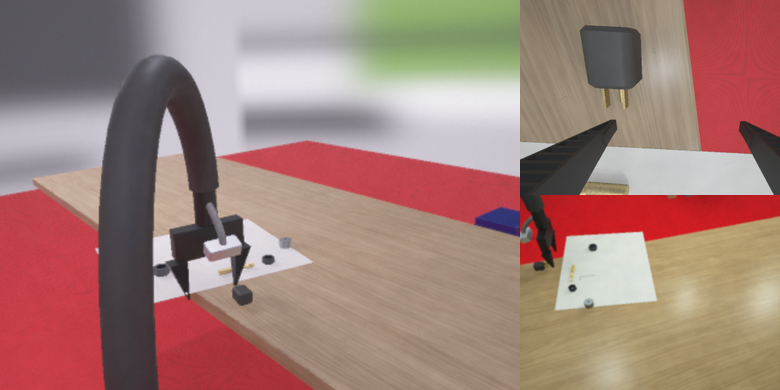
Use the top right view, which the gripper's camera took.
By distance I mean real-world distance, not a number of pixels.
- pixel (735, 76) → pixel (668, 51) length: 95.1 cm
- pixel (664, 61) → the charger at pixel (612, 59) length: 3.8 cm
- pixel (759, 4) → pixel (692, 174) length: 100.1 cm
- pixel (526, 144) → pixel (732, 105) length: 104.5 cm
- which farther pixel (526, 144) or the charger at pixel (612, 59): pixel (526, 144)
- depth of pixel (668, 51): 10.8 cm
